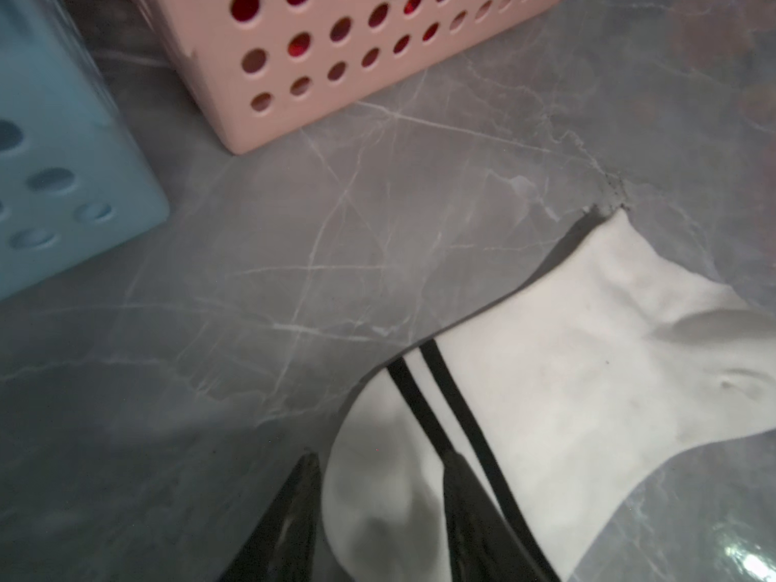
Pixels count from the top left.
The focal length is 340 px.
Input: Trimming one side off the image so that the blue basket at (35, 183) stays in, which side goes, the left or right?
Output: right
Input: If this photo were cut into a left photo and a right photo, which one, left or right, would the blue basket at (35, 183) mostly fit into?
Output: left
